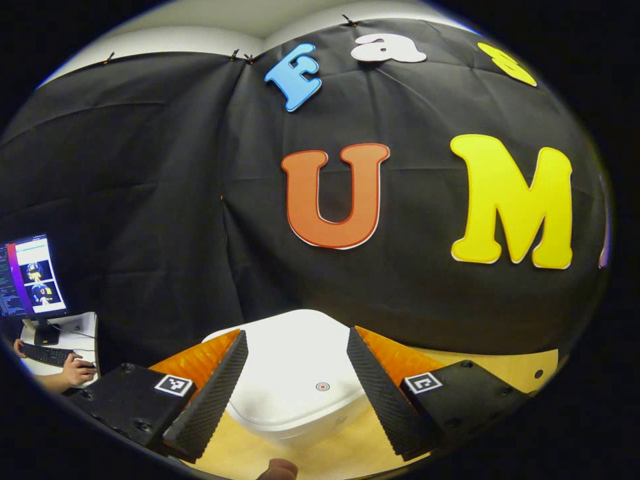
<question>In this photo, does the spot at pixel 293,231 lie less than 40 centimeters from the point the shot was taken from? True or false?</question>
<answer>false</answer>
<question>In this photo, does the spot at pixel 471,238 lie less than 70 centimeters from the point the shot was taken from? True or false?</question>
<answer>true</answer>
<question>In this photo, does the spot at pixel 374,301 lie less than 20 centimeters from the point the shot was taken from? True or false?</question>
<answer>false</answer>
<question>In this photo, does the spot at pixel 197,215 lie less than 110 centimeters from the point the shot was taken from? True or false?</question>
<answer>true</answer>
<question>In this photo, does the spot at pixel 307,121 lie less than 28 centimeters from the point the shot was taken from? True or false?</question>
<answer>false</answer>
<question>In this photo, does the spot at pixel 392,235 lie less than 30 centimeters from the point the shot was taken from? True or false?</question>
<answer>false</answer>
